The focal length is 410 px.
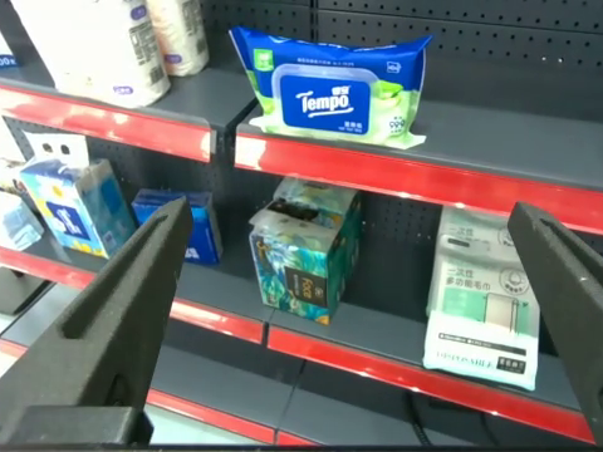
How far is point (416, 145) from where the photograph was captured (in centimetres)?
44.1

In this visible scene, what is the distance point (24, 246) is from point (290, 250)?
59.7cm

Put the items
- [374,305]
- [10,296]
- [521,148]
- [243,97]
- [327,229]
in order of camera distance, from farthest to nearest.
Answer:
[10,296]
[374,305]
[327,229]
[243,97]
[521,148]

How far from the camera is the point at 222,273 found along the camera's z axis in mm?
828

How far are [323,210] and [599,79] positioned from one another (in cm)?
43.4

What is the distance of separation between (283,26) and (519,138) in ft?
1.37

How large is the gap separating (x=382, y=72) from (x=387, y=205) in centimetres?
47.7

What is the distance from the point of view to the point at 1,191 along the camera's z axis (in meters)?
0.93

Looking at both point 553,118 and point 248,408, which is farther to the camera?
point 248,408

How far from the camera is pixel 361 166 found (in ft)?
1.45

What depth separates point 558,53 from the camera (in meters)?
0.57

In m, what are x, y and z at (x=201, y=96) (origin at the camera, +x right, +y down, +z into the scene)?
(-0.125, -0.164, 0.532)

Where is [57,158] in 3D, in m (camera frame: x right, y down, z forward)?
(-0.455, -0.126, 0.801)

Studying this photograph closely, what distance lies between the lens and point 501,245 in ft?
2.32

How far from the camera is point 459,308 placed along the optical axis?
0.67 metres

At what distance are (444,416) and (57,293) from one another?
3.623ft

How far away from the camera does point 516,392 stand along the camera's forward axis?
63.0cm

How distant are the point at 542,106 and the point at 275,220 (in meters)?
0.40

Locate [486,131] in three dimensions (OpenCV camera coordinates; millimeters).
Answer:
(211, -108, 461)

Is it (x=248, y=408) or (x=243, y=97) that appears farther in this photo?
(x=248, y=408)

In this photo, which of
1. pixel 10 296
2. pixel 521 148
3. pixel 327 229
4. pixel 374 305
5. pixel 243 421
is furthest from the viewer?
pixel 10 296

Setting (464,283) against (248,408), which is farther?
(248,408)

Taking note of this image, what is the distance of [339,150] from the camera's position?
17.42 inches
